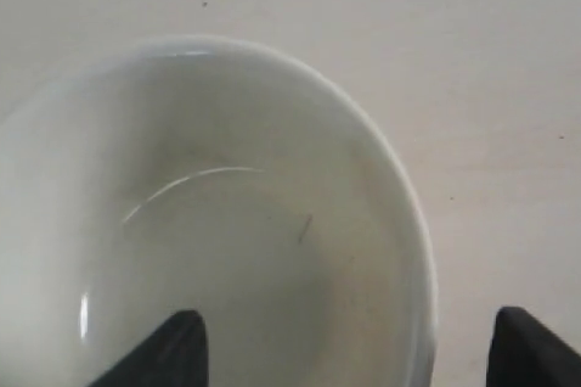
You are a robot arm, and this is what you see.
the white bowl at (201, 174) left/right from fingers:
left: 4.2 cm
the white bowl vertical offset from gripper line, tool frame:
up: 1.5 cm
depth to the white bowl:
17.6 cm
